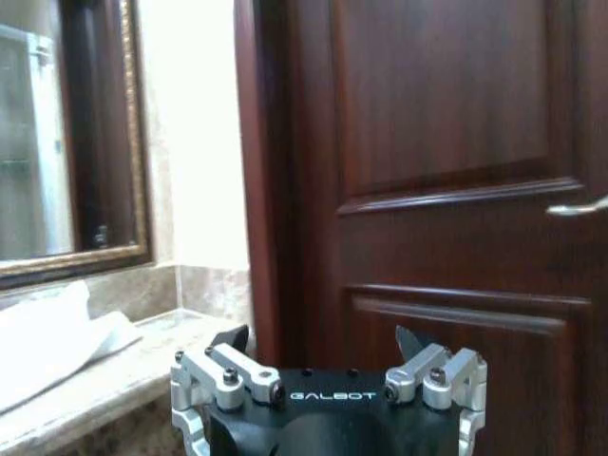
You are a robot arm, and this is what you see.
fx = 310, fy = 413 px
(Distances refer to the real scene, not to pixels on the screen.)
As the crow flies, the point at (76, 175) to the point at (212, 31) is 54.1 inches.
distance from the point at (496, 203) to the point at (237, 143) is roughly 23.8 inches
Depth comparison of the point at (77, 169) and the point at (496, 203): the farther is the point at (77, 169).
The point at (502, 427) has a depth from the camera of 22.2 inches.
The camera is separated from the point at (212, 31) by 34.9 inches.
Judging by eye, the point at (76, 175) is 69.1 inches from the camera.
